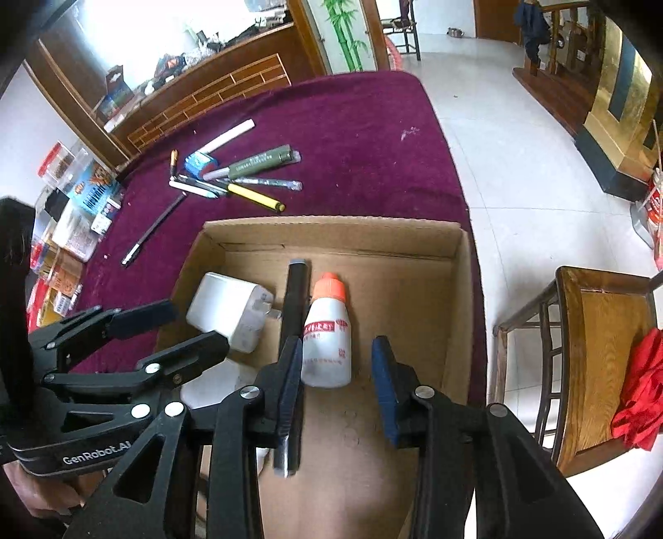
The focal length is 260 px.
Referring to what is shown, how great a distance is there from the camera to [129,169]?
424mm

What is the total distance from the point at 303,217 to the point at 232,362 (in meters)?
0.106

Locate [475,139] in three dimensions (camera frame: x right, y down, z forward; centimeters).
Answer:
(84.8, -83.6, 117.1)

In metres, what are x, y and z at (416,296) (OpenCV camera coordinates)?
(0.054, 0.010, 0.160)

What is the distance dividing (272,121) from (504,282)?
3.153 feet

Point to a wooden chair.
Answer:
(600,353)

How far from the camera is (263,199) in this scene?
24.1cm

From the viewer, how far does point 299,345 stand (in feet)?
0.376

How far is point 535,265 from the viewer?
82.6 centimetres

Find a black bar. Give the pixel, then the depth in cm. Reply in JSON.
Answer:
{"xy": [296, 299], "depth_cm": 17.1}

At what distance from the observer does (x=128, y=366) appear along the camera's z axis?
214mm

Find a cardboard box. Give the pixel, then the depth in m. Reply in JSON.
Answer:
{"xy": [331, 221], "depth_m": 0.157}

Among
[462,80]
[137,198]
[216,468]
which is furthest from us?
[462,80]

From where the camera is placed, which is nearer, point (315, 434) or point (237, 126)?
point (315, 434)

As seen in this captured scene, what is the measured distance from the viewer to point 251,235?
7.64 inches

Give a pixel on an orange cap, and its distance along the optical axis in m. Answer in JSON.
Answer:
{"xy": [329, 287], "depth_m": 0.161}

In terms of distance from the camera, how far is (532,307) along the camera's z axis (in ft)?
1.702

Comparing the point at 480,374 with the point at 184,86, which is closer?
the point at 480,374

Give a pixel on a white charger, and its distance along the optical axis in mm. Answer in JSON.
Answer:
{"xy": [230, 317], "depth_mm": 161}

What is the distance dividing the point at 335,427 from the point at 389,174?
213 millimetres

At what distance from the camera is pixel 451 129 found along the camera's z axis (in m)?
1.246

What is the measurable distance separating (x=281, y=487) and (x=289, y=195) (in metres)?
0.252

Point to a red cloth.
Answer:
[638, 393]
